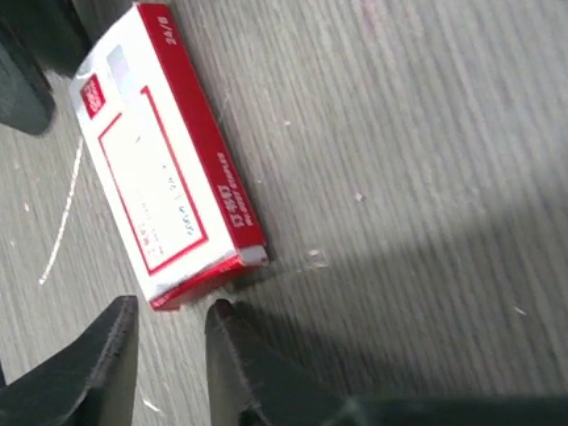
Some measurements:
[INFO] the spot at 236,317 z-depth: 125 millimetres
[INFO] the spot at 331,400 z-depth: 83 millimetres
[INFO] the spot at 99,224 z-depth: 181 millimetres
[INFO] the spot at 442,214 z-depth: 110 millimetres
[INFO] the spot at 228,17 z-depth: 135 millimetres
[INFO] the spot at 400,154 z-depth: 114 millimetres
